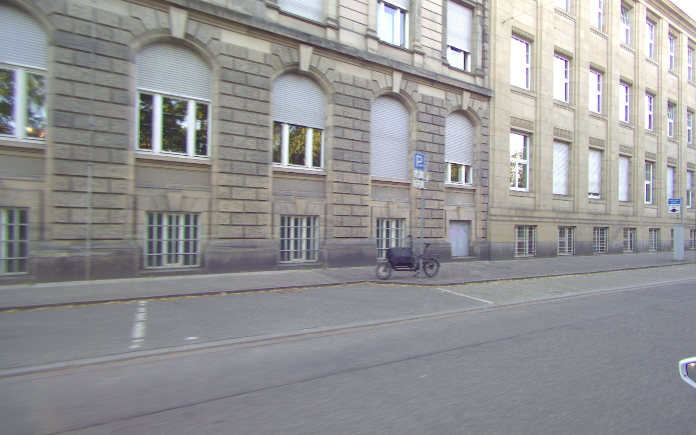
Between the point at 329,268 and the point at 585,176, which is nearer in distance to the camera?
the point at 329,268

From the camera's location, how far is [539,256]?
16.3 metres

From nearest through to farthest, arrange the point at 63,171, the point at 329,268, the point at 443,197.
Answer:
the point at 63,171 < the point at 329,268 < the point at 443,197

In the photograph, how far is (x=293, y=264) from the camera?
1067 cm

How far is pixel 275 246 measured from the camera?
34.1 feet

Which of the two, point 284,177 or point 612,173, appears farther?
point 612,173

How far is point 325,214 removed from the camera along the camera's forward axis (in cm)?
1146

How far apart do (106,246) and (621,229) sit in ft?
86.7

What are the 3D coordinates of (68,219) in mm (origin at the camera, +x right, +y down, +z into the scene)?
(-6289, 50, 8079)

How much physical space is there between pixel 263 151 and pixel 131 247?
4161 millimetres

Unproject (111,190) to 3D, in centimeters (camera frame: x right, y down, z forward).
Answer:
(-558, -62, 846)

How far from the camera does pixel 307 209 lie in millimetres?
11152

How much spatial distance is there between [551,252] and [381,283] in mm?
11928

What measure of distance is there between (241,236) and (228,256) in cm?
66

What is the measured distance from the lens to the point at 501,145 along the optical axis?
15506 millimetres

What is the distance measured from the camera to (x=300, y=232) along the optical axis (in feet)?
43.2

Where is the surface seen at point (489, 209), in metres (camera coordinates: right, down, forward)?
(5.99, -0.33, 15.03)

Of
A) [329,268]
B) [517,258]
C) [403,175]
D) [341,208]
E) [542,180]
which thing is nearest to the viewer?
[329,268]

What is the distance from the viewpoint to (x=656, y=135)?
23.5 meters

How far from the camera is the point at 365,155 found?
477 inches

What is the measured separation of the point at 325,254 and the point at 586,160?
16.8 m

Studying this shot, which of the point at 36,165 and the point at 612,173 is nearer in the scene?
the point at 36,165

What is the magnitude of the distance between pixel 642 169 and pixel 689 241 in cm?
820
